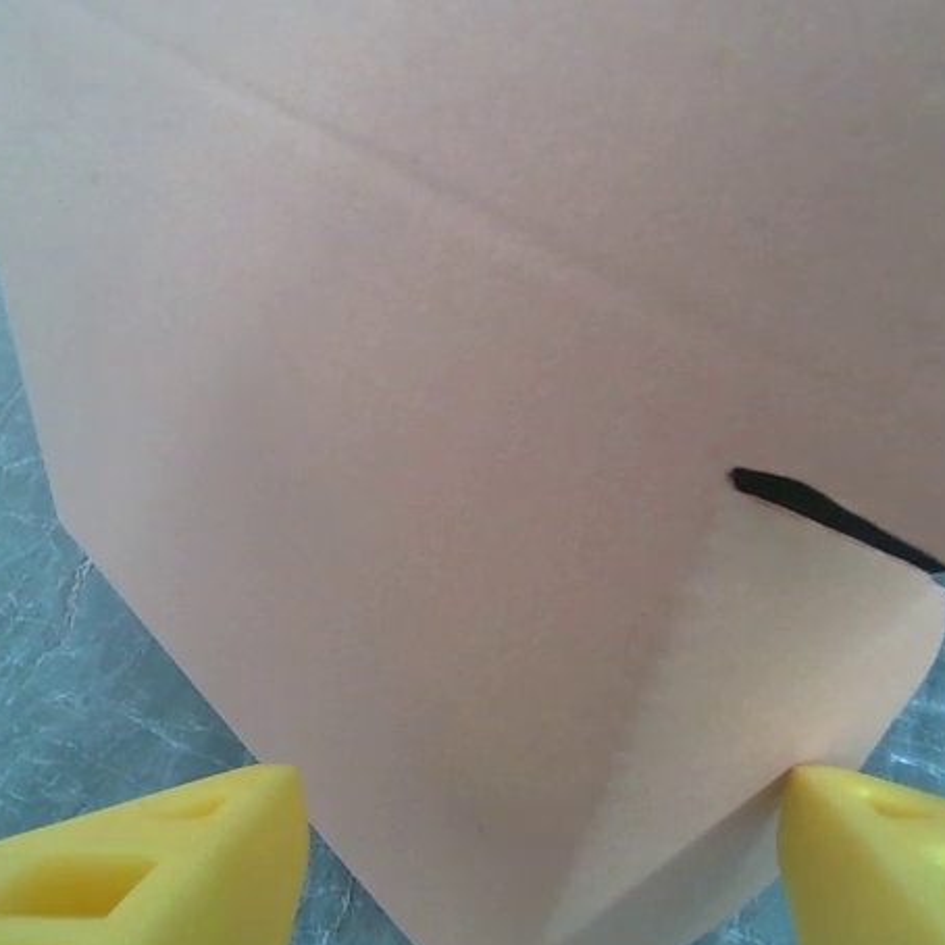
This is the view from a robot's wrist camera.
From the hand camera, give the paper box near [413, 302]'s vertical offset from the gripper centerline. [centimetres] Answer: up: 5.3
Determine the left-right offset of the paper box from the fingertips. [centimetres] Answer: left: 1.4
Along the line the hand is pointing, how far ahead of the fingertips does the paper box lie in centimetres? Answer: 1.8
